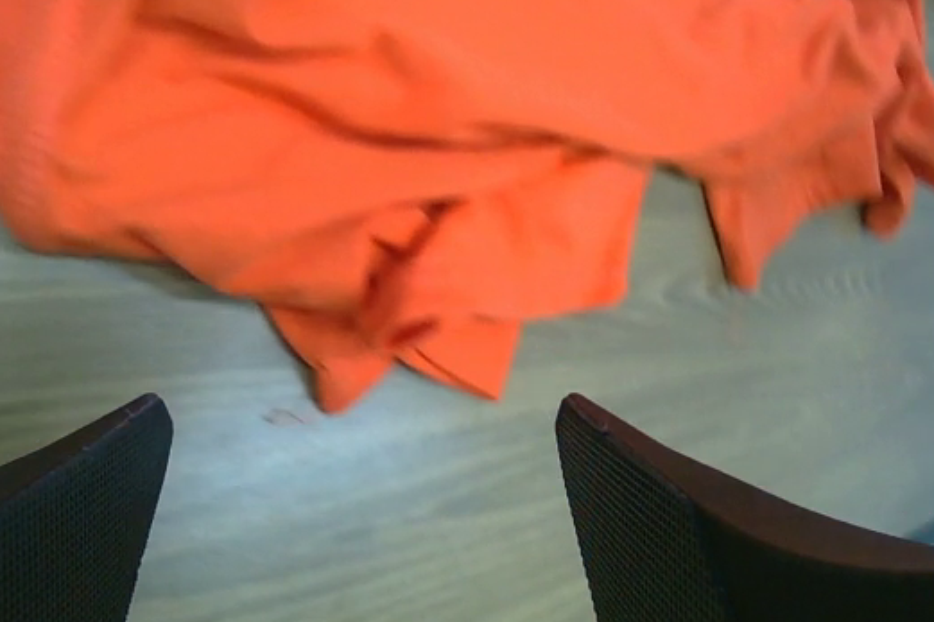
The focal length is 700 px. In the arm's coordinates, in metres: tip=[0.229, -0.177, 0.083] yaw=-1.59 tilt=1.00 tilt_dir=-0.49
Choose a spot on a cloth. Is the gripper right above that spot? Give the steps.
Cloth: at (380, 106)
Spot straight below the gripper: (227, 380)
Error right in the picture: about 0.036 m
Error up in the picture: about 0.081 m
Picture right, in the arm's axes = (cos(yaw), sin(yaw)) = (cos(-1.59), sin(-1.59)) = (-0.019, -1.000)
Picture up, in the arm's axes = (-sin(yaw), cos(yaw)) = (1.000, -0.019)
Move = error right * picture right + error up * picture up = 0.036 * (-0.019, -1.000) + 0.081 * (1.000, -0.019) = (0.080, -0.038) m
Goal = tip + move = (0.229, -0.177) + (0.080, -0.038) = (0.309, -0.215) m
Length of the move = sqrt(0.080^2 + (-0.038)^2) = 0.089 m
Lined up (within 0.02 m)? 0.089 >= 0.02, so no
